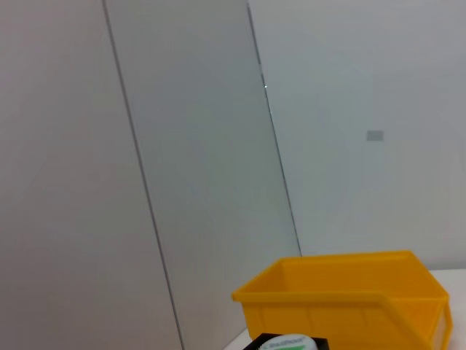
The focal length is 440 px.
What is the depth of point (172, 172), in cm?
65.3
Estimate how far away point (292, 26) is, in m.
0.876
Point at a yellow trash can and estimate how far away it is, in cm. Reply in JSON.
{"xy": [342, 299], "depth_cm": 46.2}
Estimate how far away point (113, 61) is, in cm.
59.4
